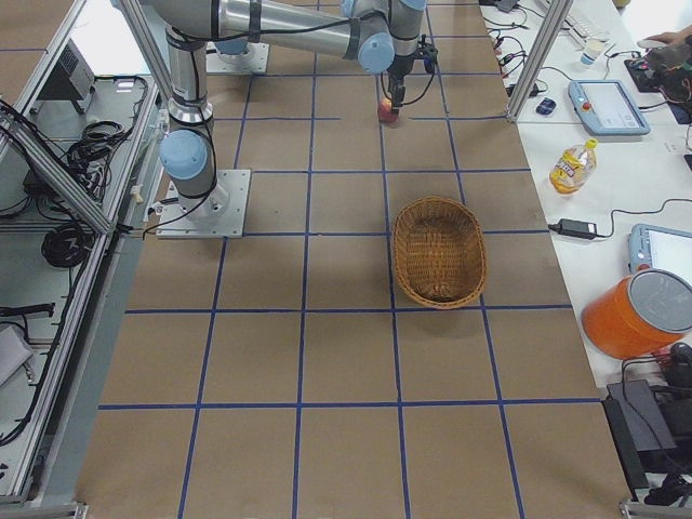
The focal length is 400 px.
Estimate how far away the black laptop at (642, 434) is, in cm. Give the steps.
True size ≈ 13.5 cm
Edges: (613, 443), (670, 424)
Apparent size = √((670 - 613)² + (443 - 424)²) = 60 px
Distance from the camera = focal length × true size / apparent size = 400 × 13.5 / 60 = 90.0 cm
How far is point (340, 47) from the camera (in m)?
0.81
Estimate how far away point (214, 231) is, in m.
1.18
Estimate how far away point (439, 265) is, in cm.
110.7
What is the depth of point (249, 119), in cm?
140.9
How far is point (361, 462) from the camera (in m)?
0.89
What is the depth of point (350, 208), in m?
1.23
